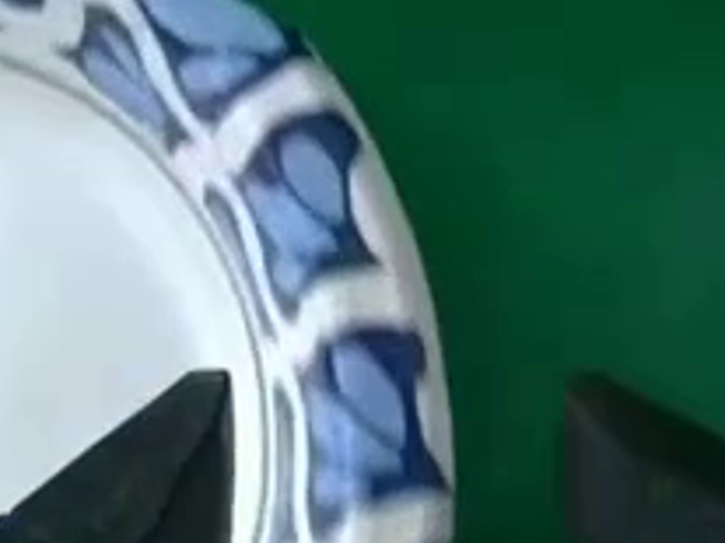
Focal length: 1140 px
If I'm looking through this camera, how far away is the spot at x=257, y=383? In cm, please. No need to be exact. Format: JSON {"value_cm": 17}
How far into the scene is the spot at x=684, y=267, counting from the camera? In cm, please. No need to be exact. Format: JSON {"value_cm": 17}
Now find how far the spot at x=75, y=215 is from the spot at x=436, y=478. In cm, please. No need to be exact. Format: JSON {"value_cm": 8}
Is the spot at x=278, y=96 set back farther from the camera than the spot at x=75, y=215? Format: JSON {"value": false}
